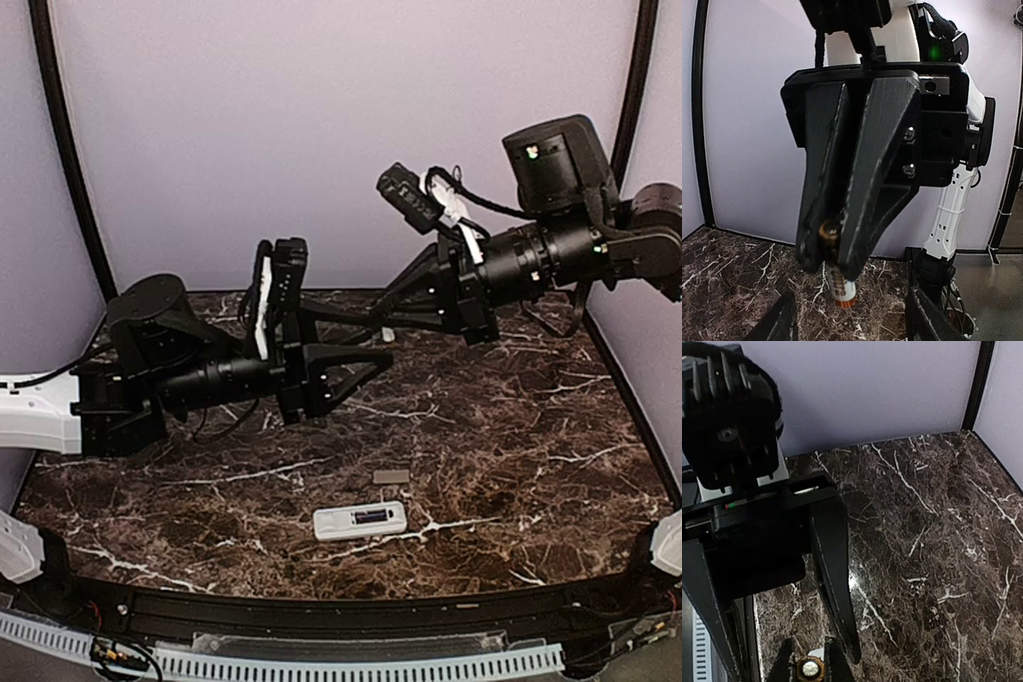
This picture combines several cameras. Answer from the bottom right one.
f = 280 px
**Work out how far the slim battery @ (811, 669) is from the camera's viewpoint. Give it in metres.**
0.084

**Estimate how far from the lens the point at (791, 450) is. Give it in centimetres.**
78.2

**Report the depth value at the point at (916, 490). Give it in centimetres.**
67.9

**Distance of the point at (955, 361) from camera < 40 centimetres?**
No.

